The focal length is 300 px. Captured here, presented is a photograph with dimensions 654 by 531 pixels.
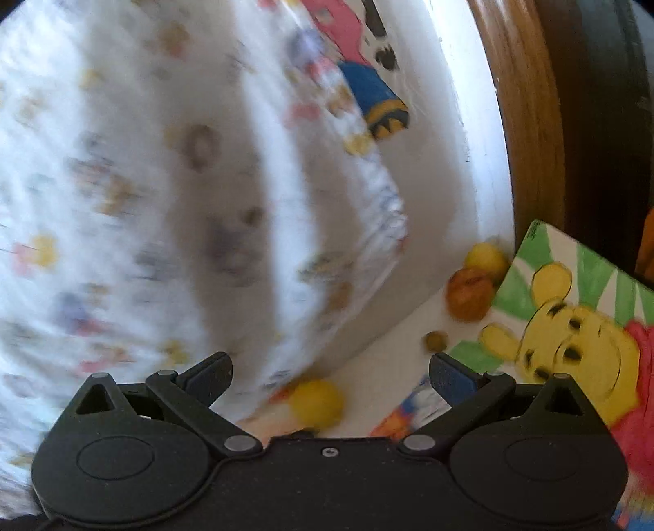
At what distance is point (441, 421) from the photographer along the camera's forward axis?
63 mm

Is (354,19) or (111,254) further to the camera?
(354,19)

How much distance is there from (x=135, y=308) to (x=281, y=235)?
0.14 meters

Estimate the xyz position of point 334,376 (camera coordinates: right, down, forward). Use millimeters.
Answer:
(6, 121, 375)

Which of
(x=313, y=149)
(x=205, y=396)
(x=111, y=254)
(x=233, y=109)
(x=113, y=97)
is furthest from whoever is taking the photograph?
(x=313, y=149)

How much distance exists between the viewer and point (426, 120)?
0.31 meters

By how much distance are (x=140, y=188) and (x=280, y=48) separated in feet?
0.50

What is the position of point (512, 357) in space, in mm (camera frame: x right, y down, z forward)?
(209, 88, 298)

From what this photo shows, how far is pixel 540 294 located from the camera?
318 mm

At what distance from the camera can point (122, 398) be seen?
0.202 feet

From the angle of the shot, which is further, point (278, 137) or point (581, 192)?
point (581, 192)

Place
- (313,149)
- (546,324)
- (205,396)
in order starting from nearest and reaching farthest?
(205,396) < (313,149) < (546,324)

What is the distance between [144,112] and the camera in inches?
6.24

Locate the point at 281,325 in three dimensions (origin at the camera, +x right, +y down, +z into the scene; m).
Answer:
(-0.048, 0.044, 0.297)

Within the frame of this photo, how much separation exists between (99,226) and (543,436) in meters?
0.26

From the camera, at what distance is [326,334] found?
31.8 centimetres

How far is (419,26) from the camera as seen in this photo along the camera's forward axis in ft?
0.83

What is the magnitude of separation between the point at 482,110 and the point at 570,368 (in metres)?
0.32

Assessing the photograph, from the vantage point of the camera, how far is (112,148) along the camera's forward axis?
0.15 metres

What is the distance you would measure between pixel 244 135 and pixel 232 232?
0.08m

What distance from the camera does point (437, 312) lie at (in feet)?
1.28

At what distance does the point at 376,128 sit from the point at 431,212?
13.2 centimetres

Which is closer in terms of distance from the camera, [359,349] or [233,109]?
[233,109]
